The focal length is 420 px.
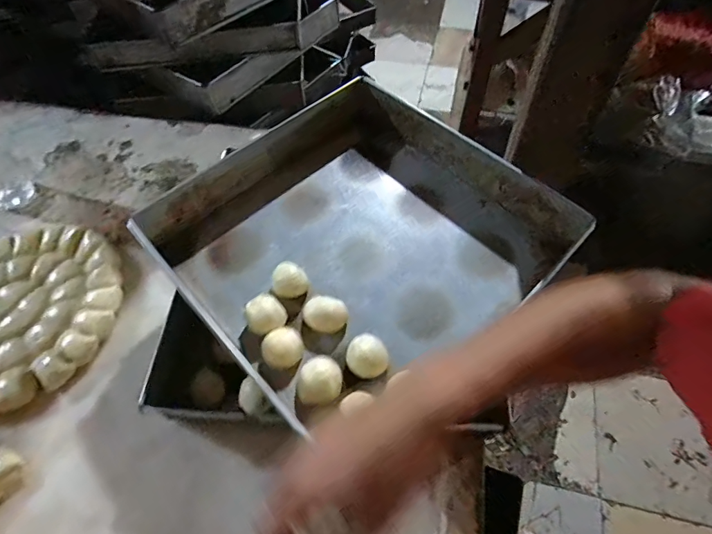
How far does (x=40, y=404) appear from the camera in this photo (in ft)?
1.807

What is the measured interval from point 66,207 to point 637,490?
1.578 m

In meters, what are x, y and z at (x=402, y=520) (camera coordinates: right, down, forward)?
(0.052, 0.278, 0.483)

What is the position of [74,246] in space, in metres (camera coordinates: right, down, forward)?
(-0.430, -0.033, 0.656)

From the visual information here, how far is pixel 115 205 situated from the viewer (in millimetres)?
718

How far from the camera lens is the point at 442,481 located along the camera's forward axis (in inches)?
19.59

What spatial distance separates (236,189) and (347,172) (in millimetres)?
168

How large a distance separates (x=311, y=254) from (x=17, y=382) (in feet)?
1.319

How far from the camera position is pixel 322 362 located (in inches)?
18.74

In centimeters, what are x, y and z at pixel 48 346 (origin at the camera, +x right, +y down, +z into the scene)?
(-41.4, 10.6, 58.8)

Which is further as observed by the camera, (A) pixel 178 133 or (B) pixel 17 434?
(A) pixel 178 133

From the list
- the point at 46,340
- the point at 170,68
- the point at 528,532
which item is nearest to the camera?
the point at 46,340

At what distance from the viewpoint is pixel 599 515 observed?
1199 millimetres

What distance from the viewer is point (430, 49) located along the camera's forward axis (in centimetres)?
229.3

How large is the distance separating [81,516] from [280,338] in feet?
0.969

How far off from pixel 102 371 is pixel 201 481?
199 millimetres

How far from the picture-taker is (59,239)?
2.160 feet

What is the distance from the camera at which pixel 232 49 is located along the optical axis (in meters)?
0.770

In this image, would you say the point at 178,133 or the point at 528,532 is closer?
the point at 178,133

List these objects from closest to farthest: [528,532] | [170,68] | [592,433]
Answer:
[170,68] → [528,532] → [592,433]

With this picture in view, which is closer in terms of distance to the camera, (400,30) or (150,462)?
(150,462)

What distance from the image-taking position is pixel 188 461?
517mm

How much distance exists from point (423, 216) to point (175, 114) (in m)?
0.555
